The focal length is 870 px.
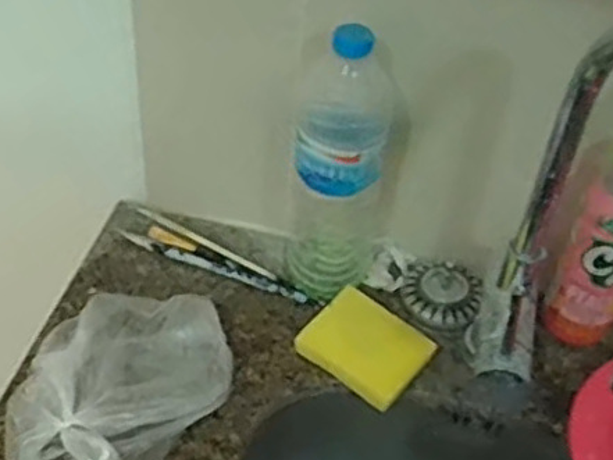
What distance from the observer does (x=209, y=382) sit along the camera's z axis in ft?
2.335

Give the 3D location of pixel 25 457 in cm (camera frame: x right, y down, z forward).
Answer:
(-21.8, 17.6, 66.8)

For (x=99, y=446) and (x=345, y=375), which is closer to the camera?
(x=99, y=446)

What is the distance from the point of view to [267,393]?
741mm

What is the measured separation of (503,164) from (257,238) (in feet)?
0.826

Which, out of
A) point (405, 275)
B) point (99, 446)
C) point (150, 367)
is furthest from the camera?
point (405, 275)

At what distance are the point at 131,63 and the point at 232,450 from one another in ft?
1.151

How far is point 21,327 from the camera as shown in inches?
50.18

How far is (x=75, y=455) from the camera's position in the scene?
662 mm

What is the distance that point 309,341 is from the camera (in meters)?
0.752

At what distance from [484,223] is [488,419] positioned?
176 millimetres

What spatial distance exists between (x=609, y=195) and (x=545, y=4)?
16.5 cm

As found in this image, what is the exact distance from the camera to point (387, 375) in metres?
0.733

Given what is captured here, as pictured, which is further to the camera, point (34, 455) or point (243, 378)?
point (243, 378)

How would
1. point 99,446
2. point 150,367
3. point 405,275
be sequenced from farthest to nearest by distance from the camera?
1. point 405,275
2. point 150,367
3. point 99,446

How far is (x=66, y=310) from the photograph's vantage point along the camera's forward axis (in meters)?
0.791

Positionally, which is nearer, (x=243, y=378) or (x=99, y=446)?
(x=99, y=446)

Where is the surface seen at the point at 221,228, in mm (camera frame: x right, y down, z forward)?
(-86, -2, 871)

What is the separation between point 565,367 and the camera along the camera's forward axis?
774mm

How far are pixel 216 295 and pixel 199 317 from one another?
0.057 meters

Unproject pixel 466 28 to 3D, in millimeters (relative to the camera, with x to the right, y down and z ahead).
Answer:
(128, -163, 706)

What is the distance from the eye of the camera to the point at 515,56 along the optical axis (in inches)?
26.90

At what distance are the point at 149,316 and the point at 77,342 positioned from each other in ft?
0.226
